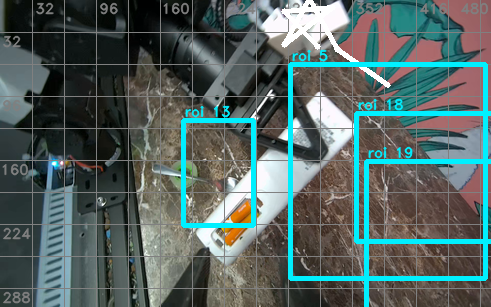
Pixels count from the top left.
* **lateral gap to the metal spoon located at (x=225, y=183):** left by 1.2 inches
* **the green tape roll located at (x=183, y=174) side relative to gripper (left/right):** left
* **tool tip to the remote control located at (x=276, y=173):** 3.3 inches
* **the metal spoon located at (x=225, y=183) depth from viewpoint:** 12.8 inches
